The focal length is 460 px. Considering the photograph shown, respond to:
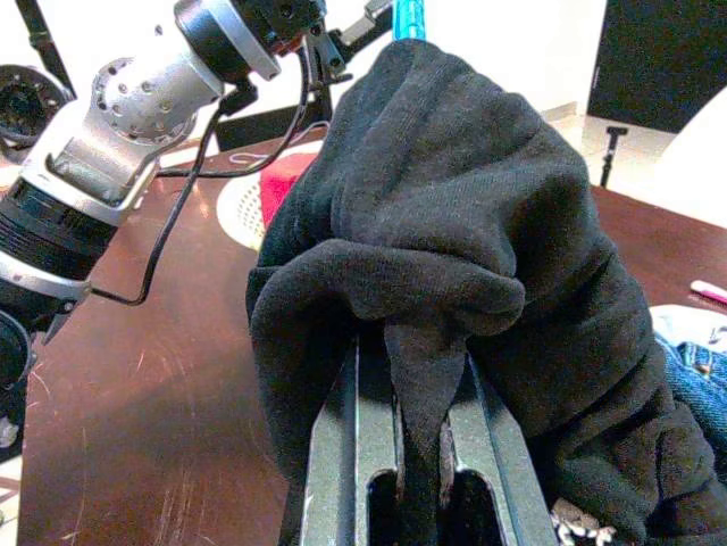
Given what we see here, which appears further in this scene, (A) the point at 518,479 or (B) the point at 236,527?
(B) the point at 236,527

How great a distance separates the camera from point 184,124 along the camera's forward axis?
0.859 ft

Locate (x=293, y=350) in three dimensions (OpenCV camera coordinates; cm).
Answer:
(-1.3, 1.7, 9.0)

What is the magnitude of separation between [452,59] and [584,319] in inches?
2.51

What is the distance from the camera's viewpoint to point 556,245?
0.090 meters

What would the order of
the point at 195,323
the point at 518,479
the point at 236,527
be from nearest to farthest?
the point at 518,479 → the point at 236,527 → the point at 195,323

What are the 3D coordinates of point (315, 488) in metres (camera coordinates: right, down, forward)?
(-0.006, 0.031, 0.062)

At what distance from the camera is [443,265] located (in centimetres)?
7.1

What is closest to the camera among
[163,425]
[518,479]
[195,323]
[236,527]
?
[518,479]

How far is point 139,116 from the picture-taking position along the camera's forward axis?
24.7cm

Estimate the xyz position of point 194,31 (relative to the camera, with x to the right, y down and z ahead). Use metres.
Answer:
(-0.084, -0.120, 0.235)

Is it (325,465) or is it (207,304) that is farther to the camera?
(207,304)

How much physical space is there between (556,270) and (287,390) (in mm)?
60

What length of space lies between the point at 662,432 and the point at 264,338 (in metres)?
0.093

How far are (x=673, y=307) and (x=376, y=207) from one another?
0.355 meters

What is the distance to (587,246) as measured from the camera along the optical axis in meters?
0.092

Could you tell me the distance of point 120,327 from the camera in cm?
45.2

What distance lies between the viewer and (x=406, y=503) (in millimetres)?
67

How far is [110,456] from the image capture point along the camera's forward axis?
1.045 feet

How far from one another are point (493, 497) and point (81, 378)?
427mm

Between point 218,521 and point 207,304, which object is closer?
point 218,521

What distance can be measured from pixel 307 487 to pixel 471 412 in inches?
1.06

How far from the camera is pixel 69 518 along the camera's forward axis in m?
0.283
